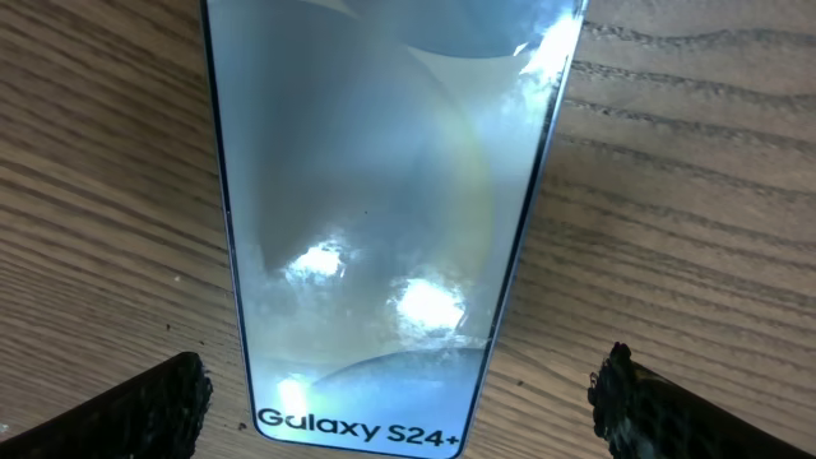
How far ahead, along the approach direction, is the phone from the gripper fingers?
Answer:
0.8 inches
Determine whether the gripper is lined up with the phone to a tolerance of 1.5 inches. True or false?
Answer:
false
